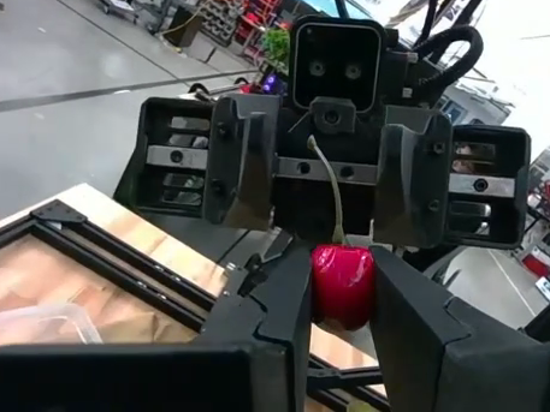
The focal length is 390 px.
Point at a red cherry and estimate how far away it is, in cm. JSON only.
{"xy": [343, 263], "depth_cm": 9.6}
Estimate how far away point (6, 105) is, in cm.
237.9
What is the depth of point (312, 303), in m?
0.095
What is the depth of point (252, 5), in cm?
528.2
